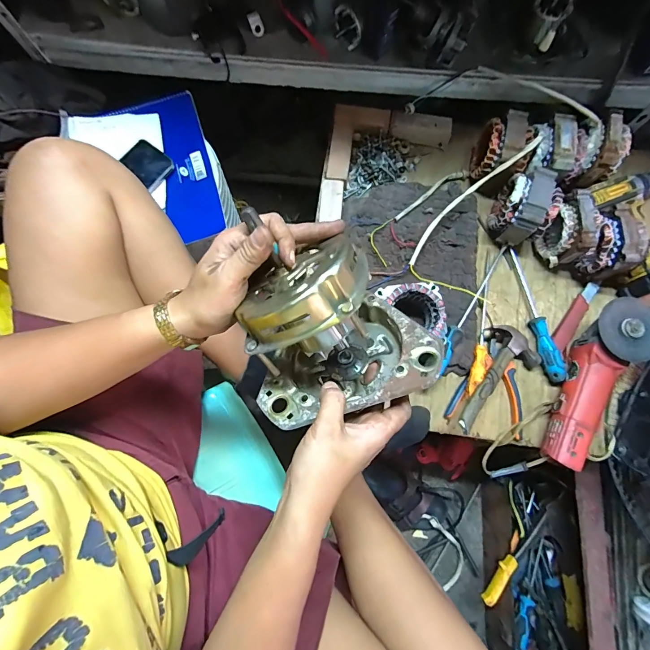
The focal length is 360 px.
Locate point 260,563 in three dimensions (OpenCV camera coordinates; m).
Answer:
(-0.050, 0.185, 0.277)

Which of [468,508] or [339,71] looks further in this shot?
[468,508]

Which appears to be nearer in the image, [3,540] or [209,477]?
[3,540]

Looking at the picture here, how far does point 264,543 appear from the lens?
0.28 meters

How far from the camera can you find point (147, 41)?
657mm

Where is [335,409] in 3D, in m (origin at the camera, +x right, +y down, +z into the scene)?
(0.008, 0.068, 0.285)

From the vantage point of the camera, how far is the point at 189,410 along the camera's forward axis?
1.652 ft

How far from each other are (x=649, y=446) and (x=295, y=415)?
568 mm

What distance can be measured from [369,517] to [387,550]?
0.143 feet

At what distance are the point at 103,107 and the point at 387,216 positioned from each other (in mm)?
592

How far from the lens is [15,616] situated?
0.17 metres

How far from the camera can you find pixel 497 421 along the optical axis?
1.992ft

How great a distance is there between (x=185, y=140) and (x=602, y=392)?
84.6 cm

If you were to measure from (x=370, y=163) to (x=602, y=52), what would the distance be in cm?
46.1

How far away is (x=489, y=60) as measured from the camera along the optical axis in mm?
615

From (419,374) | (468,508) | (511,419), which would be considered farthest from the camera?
(468,508)

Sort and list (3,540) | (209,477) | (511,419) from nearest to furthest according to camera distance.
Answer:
(3,540) → (209,477) → (511,419)

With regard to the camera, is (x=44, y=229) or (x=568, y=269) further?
(x=568, y=269)

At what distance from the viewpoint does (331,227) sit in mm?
293

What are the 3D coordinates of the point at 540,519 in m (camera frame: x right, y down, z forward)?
(0.457, 0.413, 0.759)

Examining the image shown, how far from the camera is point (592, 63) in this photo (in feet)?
2.17

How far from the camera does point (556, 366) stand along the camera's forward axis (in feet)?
1.95

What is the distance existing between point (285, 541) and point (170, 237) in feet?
1.24
